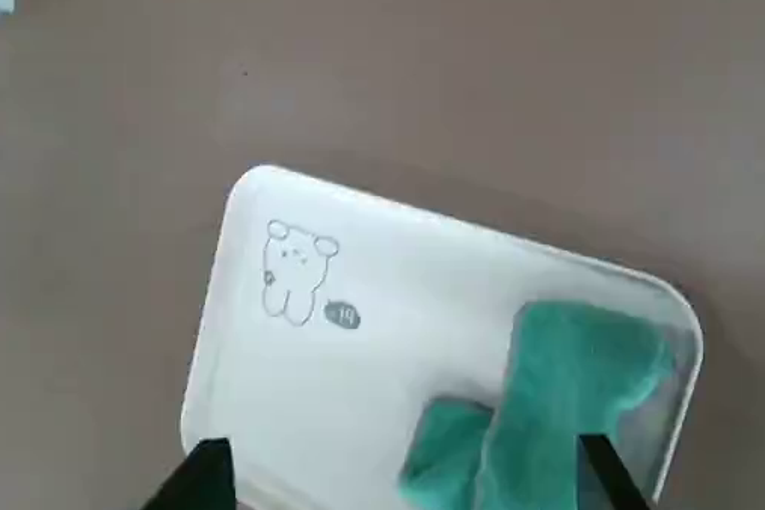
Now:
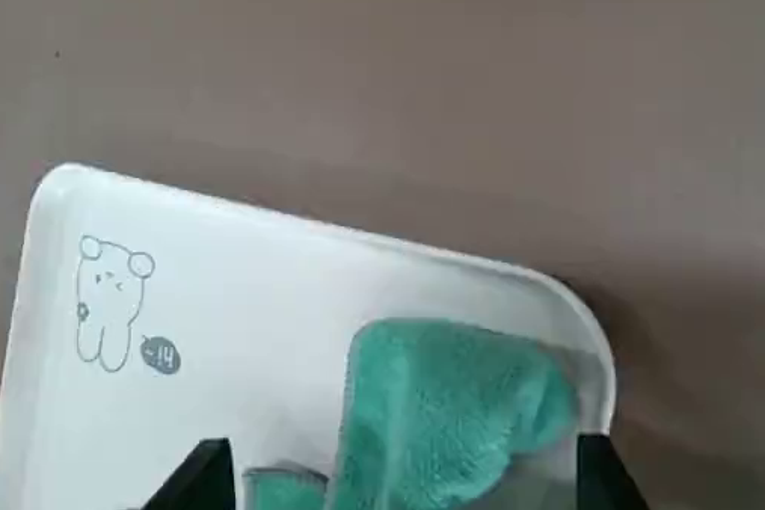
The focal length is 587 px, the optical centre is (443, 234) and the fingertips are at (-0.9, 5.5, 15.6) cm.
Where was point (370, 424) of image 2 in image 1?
[533, 369]
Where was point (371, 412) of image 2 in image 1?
[534, 362]
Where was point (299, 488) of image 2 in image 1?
[462, 412]
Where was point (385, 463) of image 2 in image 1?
[547, 395]
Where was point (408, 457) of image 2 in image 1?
[566, 392]
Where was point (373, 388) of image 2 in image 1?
[533, 345]
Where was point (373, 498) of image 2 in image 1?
[538, 417]
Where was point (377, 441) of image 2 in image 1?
[539, 381]
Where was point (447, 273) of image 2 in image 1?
[583, 271]
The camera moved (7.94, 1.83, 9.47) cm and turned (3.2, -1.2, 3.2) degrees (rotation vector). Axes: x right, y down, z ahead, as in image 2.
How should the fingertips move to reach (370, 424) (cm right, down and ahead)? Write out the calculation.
In image 1: (533, 369)
Lens distortion: small
With the camera's turn undone = (533, 369) rotated by (-3.2, 1.2, -3.2) degrees = (555, 399)
Disparity in x = 555 - 370 = 185 px
Pixels from centre = 555 - 443 = 112 px
Depth = (focal length · move right - pixels from centre · move ahead) / disparity = (587 · 7.94 - 112 · 9.47) / 185 = (4660.78 - 1060.64) / 185 = 3600.14 / 185 = 19.5 cm
Right of the camera = (x - centre x) · depth / focal length = (370 - 443) · 19.5 / 587 = -2.4 cm
Down from the camera = (y - centre y) · depth / focal length = (424 - 234) · 19.5 / 587 = 6.3 cm
From the fingertips = (right, down, depth) - fingertips = (-2.4, 6.3, 19.5) - (-0.9, 5.5, 15.6) = (-1.5, 0.8, 3.9) cm
Is that point where the fingertips would close? no
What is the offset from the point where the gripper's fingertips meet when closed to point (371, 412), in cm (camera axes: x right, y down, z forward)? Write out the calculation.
In image 1: (534, 362)
Lens distortion: small
With the camera's turn undone = (534, 362) rotated by (-3.2, 1.2, -3.2) degrees = (556, 392)
Disparity in x = 556 - 371 = 185 px
Pixels from centre = 556 - 443 = 113 px
Depth = (focal length · move right - pixels from centre · move ahead) / disparity = (587 · 7.94 - 113 · 9.47) / 185 = (4660.78 - 1070.11) / 185 = 3590.67 / 185 = 19.4 cm
Right of the camera = (x - centre x) · depth / focal length = (371 - 443) · 19.4 / 587 = -2.4 cm
Down from the camera = (y - centre y) · depth / focal length = (412 - 234) · 19.4 / 587 = 5.9 cm
From the fingertips = (right, down, depth) - fingertips = (-2.4, 5.9, 19.4) - (-0.9, 5.5, 15.6) = (-1.5, 0.4, 3.8) cm
Is that point where the fingertips would close? no
